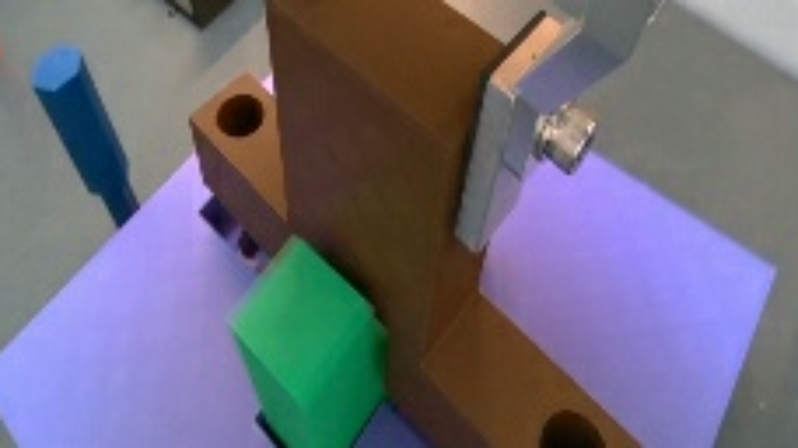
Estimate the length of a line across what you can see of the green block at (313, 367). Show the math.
Actual size ≈ 5.8 cm
Endpoints: (246, 300), (367, 421)
Apparent size = √((367 − 246)² + (421 − 300)²) = 171 px
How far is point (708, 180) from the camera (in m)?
0.304
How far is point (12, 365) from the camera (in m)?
0.221
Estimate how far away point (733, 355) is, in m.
0.203
